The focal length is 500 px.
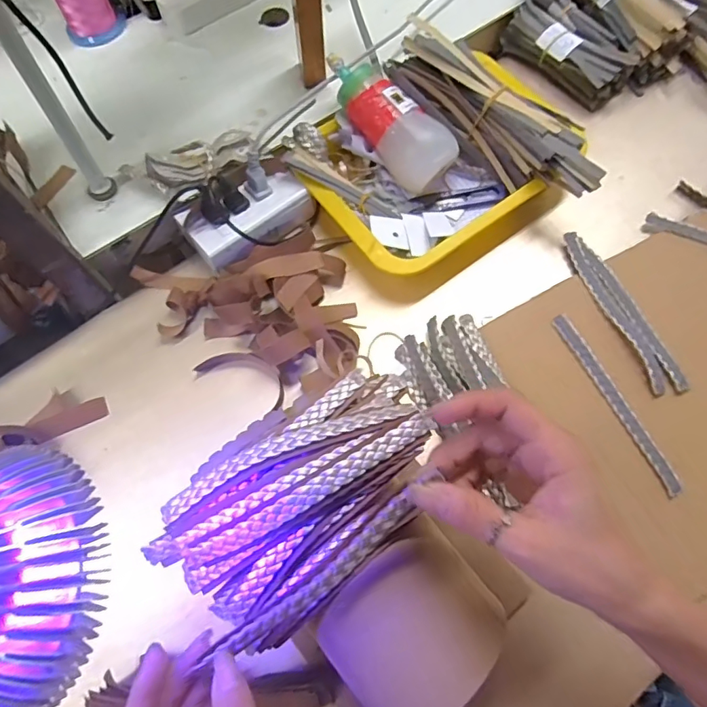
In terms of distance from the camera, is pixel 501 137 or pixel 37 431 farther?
pixel 501 137

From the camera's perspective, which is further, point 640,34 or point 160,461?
point 640,34

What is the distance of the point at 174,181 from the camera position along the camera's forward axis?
0.494 m

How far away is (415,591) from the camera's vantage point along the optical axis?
29.8 cm

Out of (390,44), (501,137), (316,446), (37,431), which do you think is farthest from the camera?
(390,44)

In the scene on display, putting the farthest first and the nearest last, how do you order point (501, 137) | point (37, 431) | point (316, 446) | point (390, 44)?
point (390, 44), point (501, 137), point (37, 431), point (316, 446)

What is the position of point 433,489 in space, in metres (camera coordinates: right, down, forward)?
(0.040, 0.068, 0.252)

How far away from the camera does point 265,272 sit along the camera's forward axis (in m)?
0.471

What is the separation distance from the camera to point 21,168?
49.4cm

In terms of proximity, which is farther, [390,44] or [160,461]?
[390,44]

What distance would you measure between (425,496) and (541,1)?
0.596 metres

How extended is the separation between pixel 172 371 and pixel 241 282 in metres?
0.106

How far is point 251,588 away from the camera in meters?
0.294

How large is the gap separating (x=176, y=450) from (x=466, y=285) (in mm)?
309

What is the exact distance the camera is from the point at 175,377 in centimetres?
46.7

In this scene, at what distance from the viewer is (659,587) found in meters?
0.248

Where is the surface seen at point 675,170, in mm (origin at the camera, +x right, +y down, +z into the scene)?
(338, -192, 528)

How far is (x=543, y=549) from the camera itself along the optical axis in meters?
0.239

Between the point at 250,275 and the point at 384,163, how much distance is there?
0.178 meters

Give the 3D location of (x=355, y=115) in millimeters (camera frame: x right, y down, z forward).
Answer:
(2, -236, 497)

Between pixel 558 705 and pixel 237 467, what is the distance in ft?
0.967

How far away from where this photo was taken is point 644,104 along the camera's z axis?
567mm

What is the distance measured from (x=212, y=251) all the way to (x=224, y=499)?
25.3 cm
